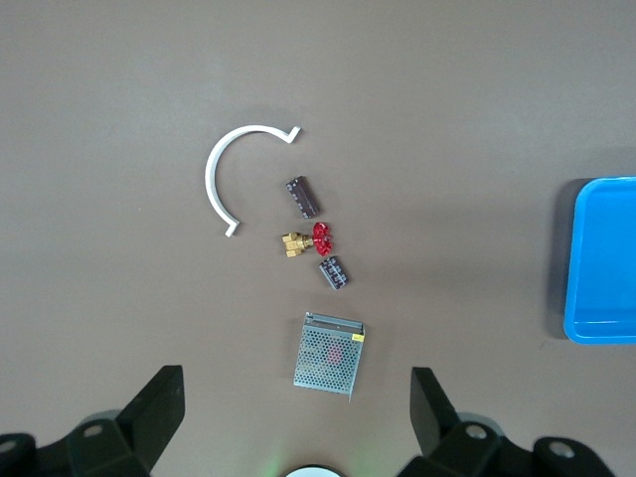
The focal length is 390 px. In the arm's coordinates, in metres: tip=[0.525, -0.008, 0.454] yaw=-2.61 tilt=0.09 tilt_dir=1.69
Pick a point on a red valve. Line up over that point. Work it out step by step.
Red valve: at (321, 238)
Where the gripper would land: (324, 236)
Offset right in the picture ~ -0.005 m
Offset up in the picture ~ -0.002 m
Picture right, in the arm's axes = (cos(yaw), sin(yaw)) = (cos(-2.61), sin(-2.61)) = (-0.862, -0.507)
Picture up, in the arm's axes = (-sin(yaw), cos(yaw)) = (0.507, -0.862)
Move = offset right * picture right + offset up * picture up = -0.005 * (-0.862, -0.507) + (-0.002) * (0.507, -0.862) = (0.003, 0.004) m
Target = tip + move = (0.525, -0.008) + (0.003, 0.004) = (0.528, -0.004) m
Distance to move = sqrt(0.003**2 + 0.004**2) = 0.005 m
Lined up to begin with (within 0.02 m)? 0.005 < 0.02, so yes
